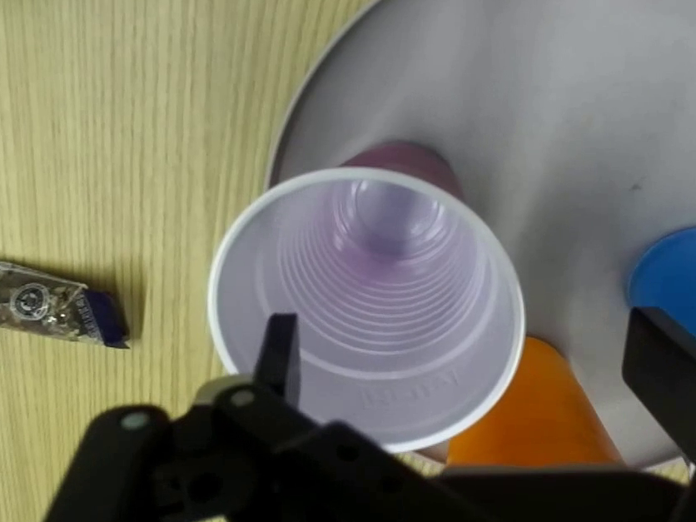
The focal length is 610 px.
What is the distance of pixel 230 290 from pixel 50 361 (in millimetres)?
217

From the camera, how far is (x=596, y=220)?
0.28 meters

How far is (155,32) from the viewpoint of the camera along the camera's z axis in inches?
10.70

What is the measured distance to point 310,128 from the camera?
277mm

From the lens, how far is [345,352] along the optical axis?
0.22 metres

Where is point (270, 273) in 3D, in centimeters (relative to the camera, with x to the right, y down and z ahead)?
(-2.7, 0.4, 21.3)

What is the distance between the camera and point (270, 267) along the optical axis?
21.3cm

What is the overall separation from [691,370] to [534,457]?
103 millimetres

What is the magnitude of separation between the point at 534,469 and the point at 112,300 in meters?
0.27

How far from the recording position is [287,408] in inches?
4.43

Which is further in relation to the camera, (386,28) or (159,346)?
(159,346)

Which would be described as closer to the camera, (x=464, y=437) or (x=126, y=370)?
(x=464, y=437)

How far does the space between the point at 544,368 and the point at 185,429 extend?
20.5 centimetres

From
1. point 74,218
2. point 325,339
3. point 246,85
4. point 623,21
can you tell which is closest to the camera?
point 325,339

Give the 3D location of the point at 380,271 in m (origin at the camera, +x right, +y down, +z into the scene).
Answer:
(0.015, 0.005, 0.279)

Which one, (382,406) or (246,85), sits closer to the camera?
(382,406)

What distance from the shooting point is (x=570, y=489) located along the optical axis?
3.62 inches

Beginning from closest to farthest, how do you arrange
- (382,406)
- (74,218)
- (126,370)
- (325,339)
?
(382,406)
(325,339)
(74,218)
(126,370)

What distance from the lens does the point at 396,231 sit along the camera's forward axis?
0.29 metres

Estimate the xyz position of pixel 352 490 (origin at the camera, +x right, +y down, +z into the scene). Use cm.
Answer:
(0.1, 3.2, 8.4)

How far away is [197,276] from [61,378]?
4.50 inches

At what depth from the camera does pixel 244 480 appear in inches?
4.58

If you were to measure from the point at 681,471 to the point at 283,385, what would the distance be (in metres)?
0.29
